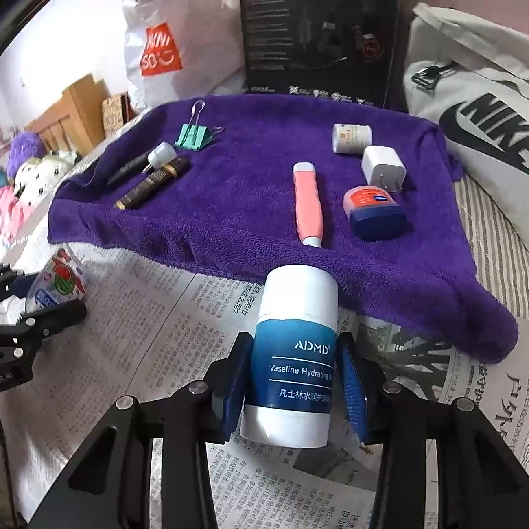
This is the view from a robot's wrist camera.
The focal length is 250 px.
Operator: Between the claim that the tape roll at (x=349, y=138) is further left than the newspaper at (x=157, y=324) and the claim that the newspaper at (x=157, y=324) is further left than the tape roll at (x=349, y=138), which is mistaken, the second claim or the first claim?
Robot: the first claim
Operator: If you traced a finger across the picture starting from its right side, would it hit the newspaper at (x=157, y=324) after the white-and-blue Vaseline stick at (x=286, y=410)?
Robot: yes
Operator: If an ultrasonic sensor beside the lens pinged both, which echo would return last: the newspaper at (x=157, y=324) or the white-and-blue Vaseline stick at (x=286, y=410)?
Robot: the newspaper
